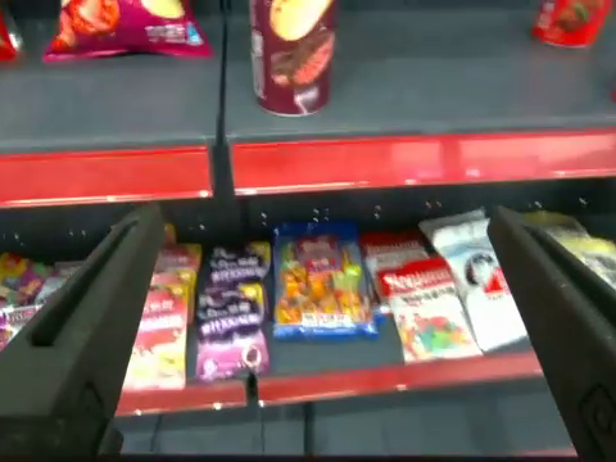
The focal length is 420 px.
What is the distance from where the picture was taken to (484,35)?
1.600ft

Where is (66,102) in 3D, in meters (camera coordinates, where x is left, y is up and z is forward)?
(0.214, 0.114, 0.361)

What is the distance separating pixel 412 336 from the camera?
2.154 ft

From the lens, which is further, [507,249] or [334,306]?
[334,306]

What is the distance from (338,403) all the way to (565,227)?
0.626 meters

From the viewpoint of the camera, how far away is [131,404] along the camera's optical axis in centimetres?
60.4

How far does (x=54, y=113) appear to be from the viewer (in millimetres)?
344

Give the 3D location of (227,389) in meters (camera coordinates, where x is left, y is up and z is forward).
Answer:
(0.119, -0.236, 0.609)

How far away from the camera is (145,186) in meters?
0.318

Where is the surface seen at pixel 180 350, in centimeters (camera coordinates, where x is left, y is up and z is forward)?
(19.4, -18.3, 62.3)

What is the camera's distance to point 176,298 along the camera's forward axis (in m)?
0.662

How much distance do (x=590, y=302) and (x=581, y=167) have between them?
31.6cm

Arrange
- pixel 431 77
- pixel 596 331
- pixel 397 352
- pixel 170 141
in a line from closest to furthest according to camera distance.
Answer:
pixel 596 331, pixel 170 141, pixel 431 77, pixel 397 352

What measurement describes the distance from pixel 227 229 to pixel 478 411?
0.740 metres

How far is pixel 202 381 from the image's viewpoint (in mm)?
603

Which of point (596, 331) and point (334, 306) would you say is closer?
point (596, 331)

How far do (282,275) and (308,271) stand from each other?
0.045 meters

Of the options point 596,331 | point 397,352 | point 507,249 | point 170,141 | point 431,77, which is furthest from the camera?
point 397,352

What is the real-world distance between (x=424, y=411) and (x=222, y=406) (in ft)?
1.877

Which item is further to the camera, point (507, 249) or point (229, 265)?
point (229, 265)

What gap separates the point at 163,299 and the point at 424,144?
496 mm

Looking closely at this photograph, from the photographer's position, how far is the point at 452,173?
0.343 m

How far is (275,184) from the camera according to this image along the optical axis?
1.075 feet
